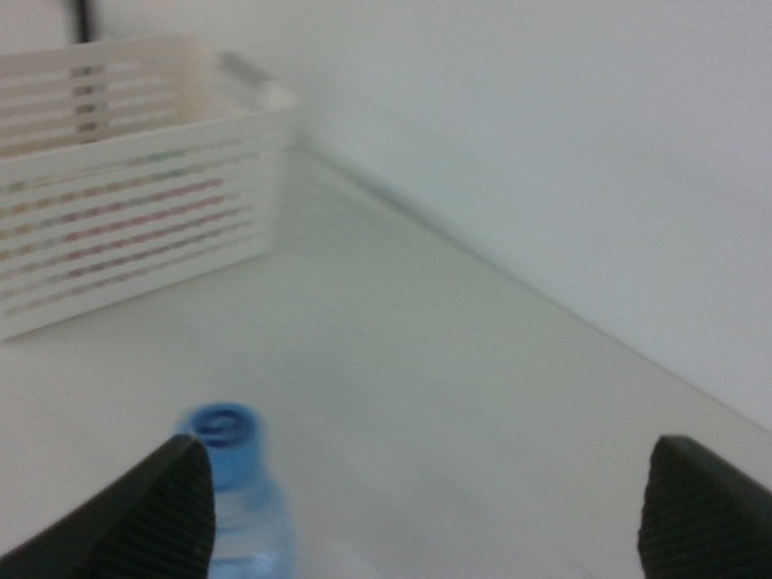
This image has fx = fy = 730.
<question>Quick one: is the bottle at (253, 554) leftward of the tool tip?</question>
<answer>yep</answer>
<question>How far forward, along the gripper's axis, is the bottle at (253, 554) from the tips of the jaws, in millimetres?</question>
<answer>125</answer>
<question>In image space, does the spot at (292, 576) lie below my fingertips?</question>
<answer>yep</answer>
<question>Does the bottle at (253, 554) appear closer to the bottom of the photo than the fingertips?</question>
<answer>yep</answer>
